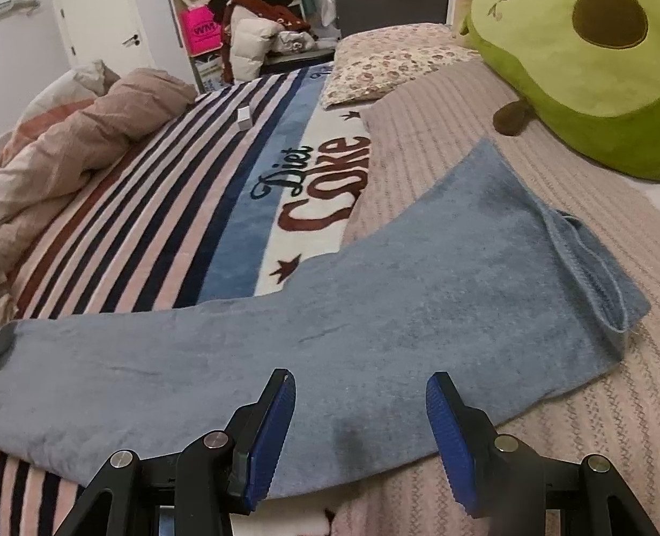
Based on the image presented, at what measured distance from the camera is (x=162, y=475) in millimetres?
64

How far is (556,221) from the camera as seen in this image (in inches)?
5.38

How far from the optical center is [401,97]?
15.90 inches

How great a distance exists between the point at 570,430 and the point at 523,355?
41 mm

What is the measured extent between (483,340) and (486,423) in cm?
6.9

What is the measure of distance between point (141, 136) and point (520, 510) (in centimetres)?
103.2

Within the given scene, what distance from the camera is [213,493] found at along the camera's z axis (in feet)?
0.185

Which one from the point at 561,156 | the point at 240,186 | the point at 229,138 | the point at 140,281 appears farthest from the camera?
the point at 229,138

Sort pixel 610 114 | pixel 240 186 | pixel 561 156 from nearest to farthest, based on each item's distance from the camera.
pixel 610 114, pixel 561 156, pixel 240 186

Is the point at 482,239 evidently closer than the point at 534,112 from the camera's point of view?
Yes

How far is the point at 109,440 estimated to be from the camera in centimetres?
20.4

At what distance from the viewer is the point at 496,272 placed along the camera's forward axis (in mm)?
157

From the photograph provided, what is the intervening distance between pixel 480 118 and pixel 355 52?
61.4cm

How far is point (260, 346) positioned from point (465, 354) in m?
0.163

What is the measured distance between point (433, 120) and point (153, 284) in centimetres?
37.7

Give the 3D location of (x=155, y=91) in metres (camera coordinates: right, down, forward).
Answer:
(-0.510, -0.513, 0.755)

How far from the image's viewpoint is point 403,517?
10.8 cm

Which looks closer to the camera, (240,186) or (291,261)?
(291,261)

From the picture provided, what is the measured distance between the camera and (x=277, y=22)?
4.639ft

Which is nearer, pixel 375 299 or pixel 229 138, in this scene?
pixel 375 299

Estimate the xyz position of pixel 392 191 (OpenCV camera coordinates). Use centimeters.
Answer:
(5.6, -7.1, 29.2)

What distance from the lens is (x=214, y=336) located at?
275 mm

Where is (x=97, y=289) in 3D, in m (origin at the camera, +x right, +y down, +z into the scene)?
(-0.331, 0.023, 0.383)
